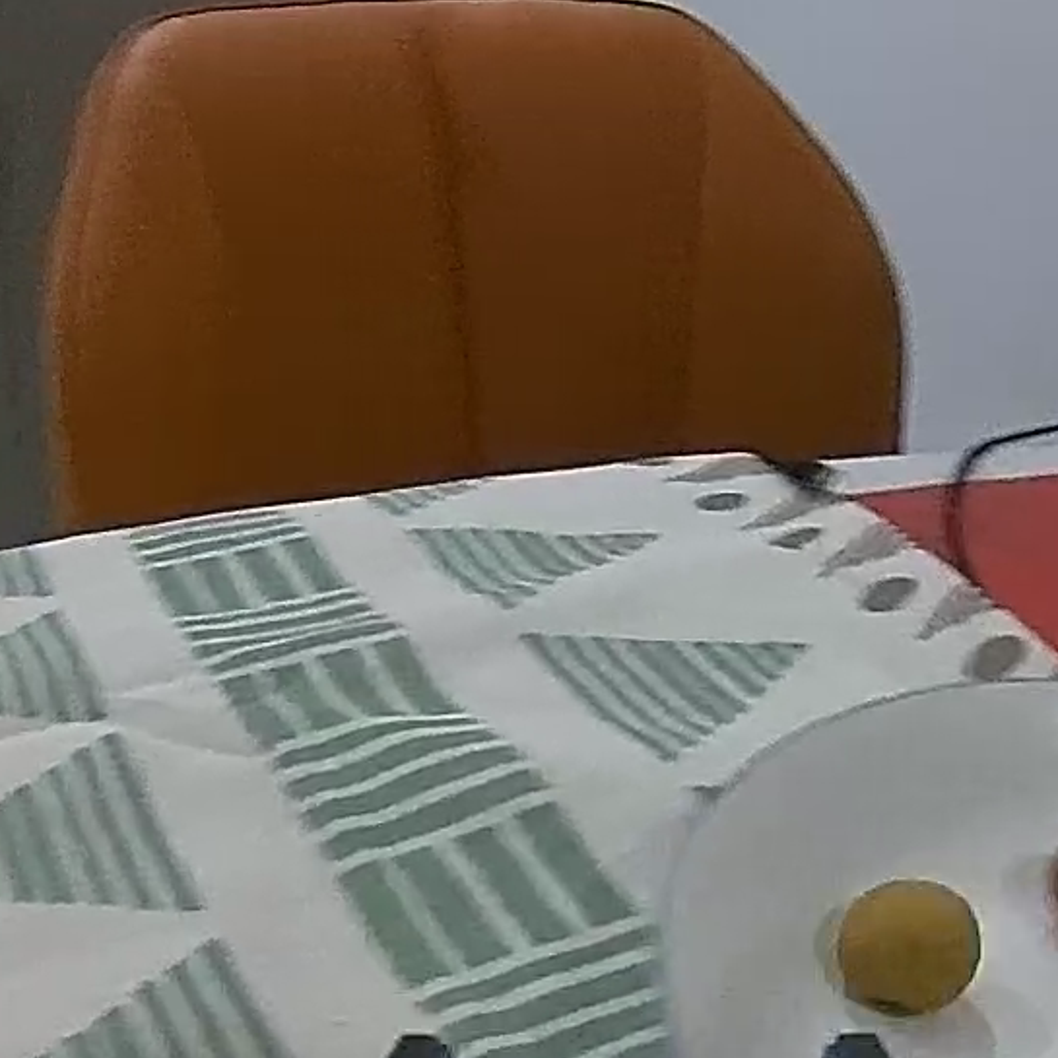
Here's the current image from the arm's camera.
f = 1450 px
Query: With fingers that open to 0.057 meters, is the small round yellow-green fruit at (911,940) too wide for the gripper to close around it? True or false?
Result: False.
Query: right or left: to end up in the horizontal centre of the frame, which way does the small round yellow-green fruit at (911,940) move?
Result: Left.
